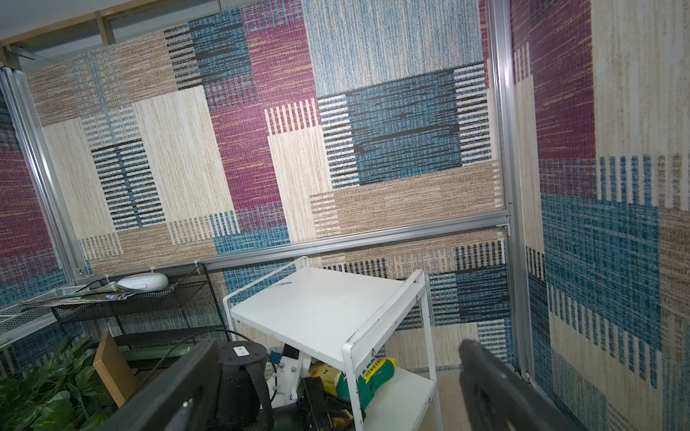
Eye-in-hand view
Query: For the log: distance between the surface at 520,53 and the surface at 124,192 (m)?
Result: 1.022 meters
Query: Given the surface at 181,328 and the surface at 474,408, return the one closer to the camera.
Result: the surface at 474,408
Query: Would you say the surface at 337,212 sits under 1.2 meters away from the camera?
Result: yes
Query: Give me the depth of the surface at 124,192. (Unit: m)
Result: 0.682 meters
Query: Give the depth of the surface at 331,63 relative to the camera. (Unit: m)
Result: 0.594 meters
